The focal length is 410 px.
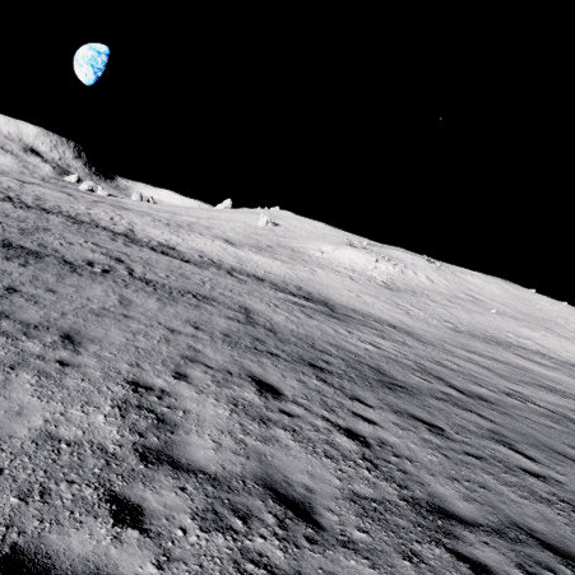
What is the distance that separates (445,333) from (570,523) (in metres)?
26.4

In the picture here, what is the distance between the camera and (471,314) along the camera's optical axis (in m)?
44.2

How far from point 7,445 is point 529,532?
727 cm

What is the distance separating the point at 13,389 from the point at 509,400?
621 inches

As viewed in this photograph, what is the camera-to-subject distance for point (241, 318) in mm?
15419

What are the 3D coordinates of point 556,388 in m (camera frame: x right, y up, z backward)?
(14.91, -5.64, -22.07)

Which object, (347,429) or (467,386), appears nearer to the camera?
(347,429)

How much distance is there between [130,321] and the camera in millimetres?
10774

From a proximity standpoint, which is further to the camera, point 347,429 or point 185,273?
point 185,273

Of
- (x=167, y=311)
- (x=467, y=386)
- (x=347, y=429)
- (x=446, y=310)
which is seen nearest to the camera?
(x=347, y=429)

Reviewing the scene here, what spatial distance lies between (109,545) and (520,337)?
4397 centimetres

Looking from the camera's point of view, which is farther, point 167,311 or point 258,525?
point 167,311

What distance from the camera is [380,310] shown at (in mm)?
33891

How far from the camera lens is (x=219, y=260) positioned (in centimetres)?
3535

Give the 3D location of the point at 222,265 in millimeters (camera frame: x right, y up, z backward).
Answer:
(-5113, 1586, -32456)

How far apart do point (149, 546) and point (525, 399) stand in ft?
55.8

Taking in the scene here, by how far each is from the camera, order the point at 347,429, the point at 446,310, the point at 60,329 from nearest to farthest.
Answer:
the point at 347,429 < the point at 60,329 < the point at 446,310

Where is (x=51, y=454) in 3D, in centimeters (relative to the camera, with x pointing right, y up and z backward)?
(-271, -194, -462)

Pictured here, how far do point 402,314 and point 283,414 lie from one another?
29255 millimetres

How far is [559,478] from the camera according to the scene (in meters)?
8.56

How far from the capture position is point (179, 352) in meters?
9.49

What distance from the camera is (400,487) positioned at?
20.3ft

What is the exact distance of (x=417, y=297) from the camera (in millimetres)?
45702
